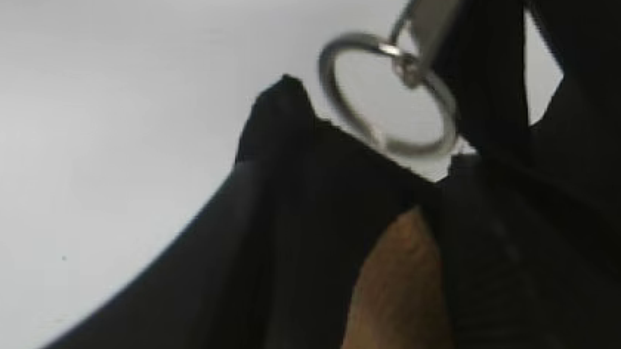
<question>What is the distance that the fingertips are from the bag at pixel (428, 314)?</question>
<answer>0.02 meters</answer>
